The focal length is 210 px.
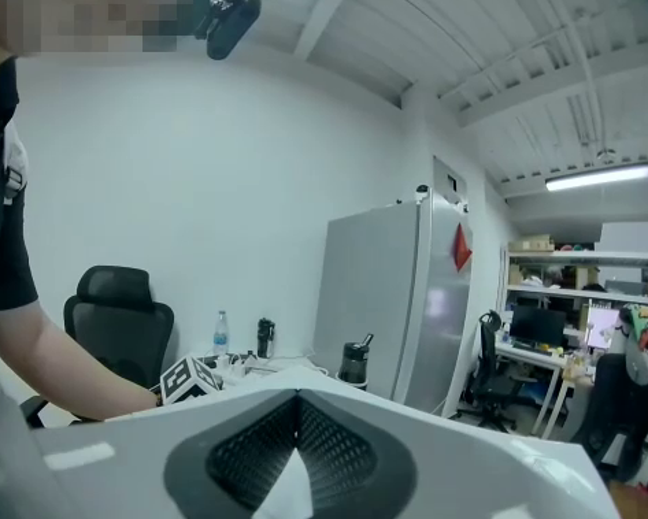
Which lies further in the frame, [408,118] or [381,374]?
[408,118]

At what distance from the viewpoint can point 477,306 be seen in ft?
5.25

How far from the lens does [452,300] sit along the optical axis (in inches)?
30.05

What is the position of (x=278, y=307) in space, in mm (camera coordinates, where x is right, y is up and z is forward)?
(-235, -249, 1040)

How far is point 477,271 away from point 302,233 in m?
1.52

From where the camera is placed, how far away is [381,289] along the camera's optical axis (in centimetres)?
75.4

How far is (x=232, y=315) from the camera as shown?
0.93 metres

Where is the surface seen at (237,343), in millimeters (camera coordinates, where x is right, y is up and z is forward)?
(-433, -418, 930)

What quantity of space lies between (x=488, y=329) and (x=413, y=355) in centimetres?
150.5

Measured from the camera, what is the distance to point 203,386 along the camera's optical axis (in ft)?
0.73

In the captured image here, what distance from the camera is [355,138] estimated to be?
4.386 ft

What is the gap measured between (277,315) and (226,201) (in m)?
0.64

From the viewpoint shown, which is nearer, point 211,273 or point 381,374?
point 381,374

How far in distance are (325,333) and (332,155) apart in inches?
41.11

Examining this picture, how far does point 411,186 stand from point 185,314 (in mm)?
1630

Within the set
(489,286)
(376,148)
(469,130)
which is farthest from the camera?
(489,286)

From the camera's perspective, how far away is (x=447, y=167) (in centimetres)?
143.8

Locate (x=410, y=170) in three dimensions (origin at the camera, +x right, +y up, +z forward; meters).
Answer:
(0.646, 0.670, 1.475)

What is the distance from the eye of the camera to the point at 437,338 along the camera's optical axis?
0.69 meters

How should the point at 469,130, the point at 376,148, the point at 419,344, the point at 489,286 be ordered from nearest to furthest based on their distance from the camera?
the point at 419,344 < the point at 376,148 < the point at 469,130 < the point at 489,286

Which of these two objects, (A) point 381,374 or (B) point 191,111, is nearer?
(A) point 381,374

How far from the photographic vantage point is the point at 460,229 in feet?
2.54

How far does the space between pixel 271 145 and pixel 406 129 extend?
44.99 inches
